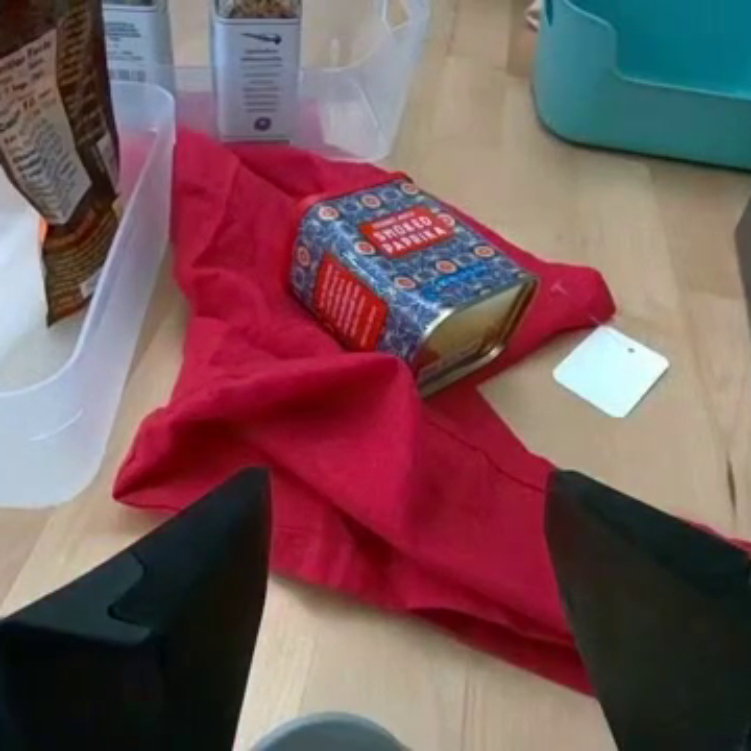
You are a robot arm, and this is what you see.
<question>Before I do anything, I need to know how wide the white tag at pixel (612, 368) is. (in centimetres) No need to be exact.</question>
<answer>3 centimetres</answer>
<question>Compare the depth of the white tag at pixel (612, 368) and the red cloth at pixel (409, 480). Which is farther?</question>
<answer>the white tag</answer>
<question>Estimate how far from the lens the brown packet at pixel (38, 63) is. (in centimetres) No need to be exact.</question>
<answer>23 centimetres</answer>
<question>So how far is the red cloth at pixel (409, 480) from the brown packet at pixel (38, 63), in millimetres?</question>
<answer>187 millimetres</answer>
